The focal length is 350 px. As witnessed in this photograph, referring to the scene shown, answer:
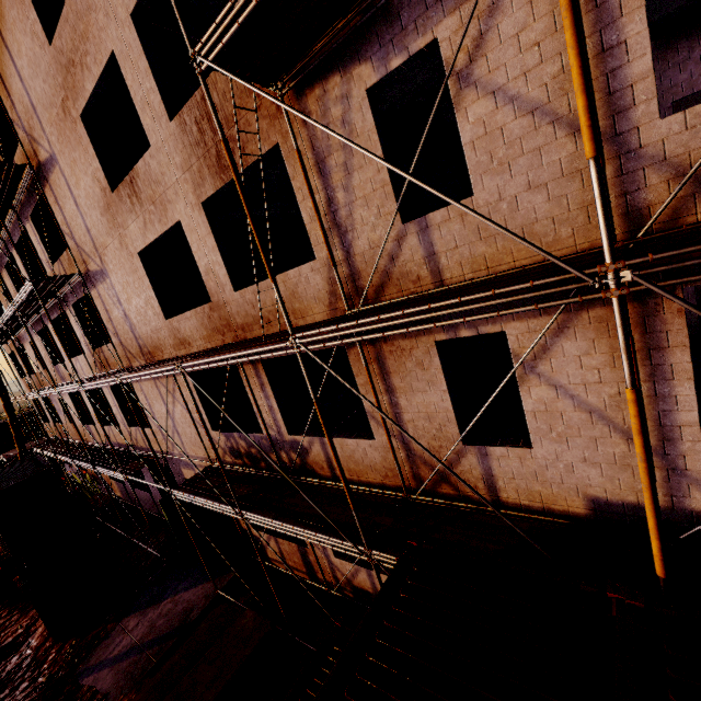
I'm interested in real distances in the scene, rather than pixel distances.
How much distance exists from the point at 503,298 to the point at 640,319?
7.24ft

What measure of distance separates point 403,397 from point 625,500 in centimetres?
365

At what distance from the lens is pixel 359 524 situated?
605cm

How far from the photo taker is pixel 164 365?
897 centimetres

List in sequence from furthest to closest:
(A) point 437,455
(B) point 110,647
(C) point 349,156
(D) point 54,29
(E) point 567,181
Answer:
(B) point 110,647 → (D) point 54,29 → (A) point 437,455 → (C) point 349,156 → (E) point 567,181

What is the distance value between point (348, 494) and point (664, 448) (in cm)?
451

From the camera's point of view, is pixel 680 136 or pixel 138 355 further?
pixel 138 355

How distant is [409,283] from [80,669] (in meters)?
15.6

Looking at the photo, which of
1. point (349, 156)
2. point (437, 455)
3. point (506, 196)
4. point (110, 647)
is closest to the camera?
point (506, 196)

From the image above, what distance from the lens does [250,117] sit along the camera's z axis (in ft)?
21.8

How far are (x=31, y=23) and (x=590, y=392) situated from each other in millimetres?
16616

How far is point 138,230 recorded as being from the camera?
408 inches

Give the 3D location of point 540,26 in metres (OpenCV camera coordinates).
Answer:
(2.13, -3.63, 3.93)

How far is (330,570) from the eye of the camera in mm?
10602

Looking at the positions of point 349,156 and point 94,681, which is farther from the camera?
point 94,681

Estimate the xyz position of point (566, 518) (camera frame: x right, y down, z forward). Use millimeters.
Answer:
(3522, 2738, 5707)

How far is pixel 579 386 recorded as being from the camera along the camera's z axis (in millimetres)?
4930

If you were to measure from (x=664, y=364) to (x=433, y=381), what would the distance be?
3114 mm

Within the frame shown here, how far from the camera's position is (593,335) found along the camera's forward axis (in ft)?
15.2

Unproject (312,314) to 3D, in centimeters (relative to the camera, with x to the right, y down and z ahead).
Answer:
(-80, -76, 744)

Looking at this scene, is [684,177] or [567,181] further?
[567,181]

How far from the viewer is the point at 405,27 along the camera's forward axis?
468 cm

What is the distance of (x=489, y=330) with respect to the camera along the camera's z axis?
5.40 meters
